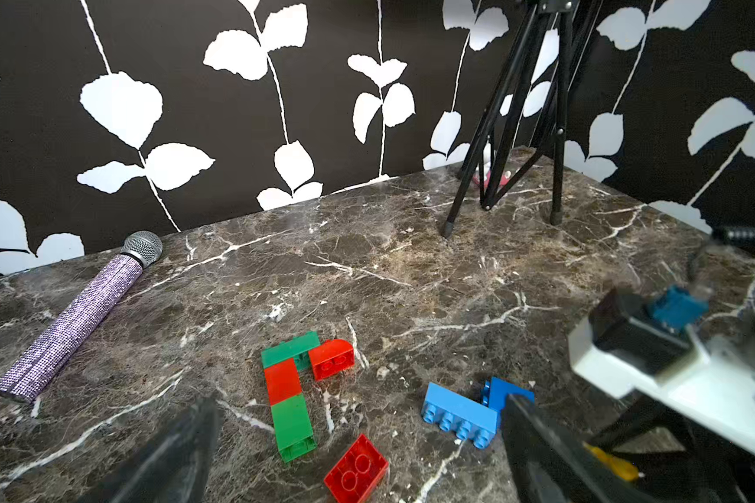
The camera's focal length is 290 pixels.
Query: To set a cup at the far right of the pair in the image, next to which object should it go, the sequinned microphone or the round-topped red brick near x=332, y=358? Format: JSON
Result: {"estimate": "the round-topped red brick"}
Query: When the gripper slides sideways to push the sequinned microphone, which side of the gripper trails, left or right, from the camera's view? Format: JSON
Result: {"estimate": "right"}
